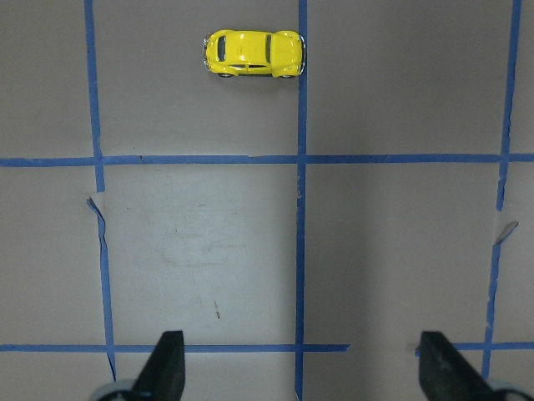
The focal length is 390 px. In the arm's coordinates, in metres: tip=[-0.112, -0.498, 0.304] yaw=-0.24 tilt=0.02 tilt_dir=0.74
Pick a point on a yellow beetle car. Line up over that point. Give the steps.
Yellow beetle car: pixel (234, 53)
Spot straight below the gripper: (279, 224)
Gap right in the image ≈ -0.045 m
Gap up in the image ≈ 0.191 m
Image right, in the arm's axes = (cos(yaw), sin(yaw)) = (cos(-0.24), sin(-0.24)) = (0.971, -0.238)
Image up, in the arm's axes = (-sin(yaw), cos(yaw)) = (0.238, 0.971)
Move = gap right × image right + gap up × image up = -0.045 × (0.971, -0.238) + 0.191 × (0.238, 0.971) = (0.002, 0.196) m
Target = tip + move = (-0.112, -0.498) + (0.002, 0.196) = (-0.110, -0.302) m
Length of the move = √(0.002² + 0.196²) = 0.196 m
Already lined up (within 0.02 m)? 0.196 ≥ 0.02, so no
